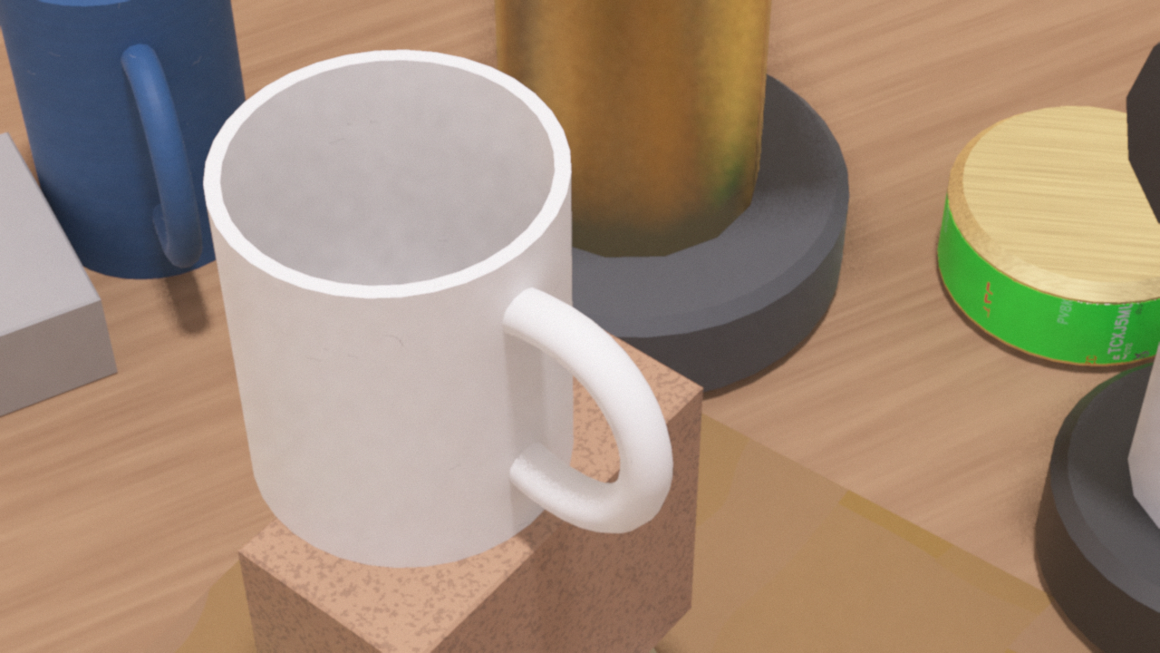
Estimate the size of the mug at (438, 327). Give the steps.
Actual span ≈ 10.4 cm
Edges: (391, 51), (478, 553)
Span in the image = √((478 - 391)² + (553 - 51)²) = 509 px
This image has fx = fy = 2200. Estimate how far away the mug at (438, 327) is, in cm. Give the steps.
Distance from the camera = focal length × actual span / span in the image = 2200 × 10.4 / 509 = 45.0 cm
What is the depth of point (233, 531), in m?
0.614
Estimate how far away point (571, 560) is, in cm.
47.7
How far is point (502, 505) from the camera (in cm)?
45.1
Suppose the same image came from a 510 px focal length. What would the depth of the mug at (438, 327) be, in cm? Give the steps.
Distance from the camera = focal length × actual span / span in the image = 510 × 10.4 / 509 = 10.4 cm
